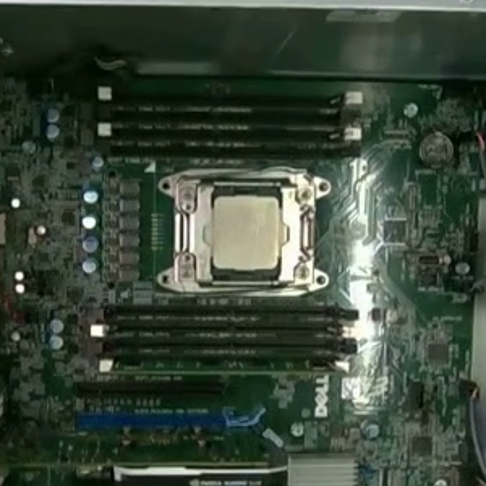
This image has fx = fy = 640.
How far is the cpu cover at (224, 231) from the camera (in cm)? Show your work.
Real size ≈ 8.3 cm
Endpoints: (175, 231), (315, 231)
Size in pixels = 315 − 175 = 140 px
Depth = focal length × real size ÷ size in pixels = 640 × 8.3 ÷ 140 = 37.9 cm
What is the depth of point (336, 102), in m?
0.378
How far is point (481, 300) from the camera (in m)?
0.407
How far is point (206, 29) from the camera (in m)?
0.300
